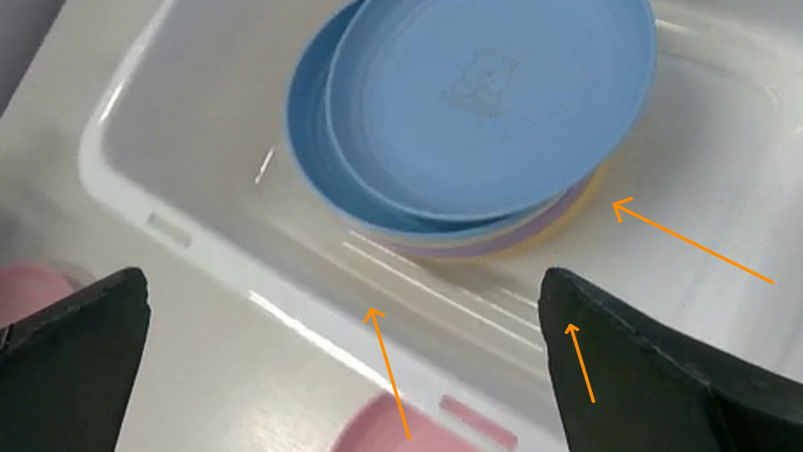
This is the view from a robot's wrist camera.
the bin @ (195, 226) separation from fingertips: 258 mm
